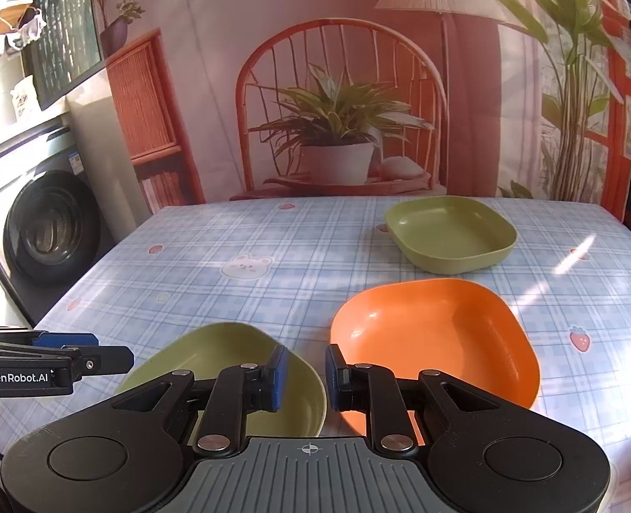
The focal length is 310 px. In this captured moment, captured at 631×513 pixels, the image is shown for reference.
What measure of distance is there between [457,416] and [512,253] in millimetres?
340

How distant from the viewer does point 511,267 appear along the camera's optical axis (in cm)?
30.6

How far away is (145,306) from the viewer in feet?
1.103

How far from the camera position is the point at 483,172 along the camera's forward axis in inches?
22.15

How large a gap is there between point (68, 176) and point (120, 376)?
1263 mm

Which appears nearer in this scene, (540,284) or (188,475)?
(188,475)

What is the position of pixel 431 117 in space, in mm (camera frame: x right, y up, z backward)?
(222, 268, -522)

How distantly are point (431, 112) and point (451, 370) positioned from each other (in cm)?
48.6

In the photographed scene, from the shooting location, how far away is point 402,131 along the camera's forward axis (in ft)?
1.809

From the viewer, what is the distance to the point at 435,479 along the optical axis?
0.042 meters

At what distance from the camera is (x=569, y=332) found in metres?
0.213

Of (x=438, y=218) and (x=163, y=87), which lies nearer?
(x=438, y=218)

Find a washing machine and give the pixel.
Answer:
(42, 225)

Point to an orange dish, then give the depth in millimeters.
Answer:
(437,333), 244 millimeters

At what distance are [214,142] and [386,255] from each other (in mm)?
479

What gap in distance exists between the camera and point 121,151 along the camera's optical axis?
3.554 feet

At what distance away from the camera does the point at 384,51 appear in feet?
1.522

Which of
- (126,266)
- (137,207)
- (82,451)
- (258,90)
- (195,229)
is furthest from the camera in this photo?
(137,207)

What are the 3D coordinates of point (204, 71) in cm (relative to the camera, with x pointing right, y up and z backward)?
(-22.6, 39.0, -53.5)

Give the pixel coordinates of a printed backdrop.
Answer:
(341, 113)
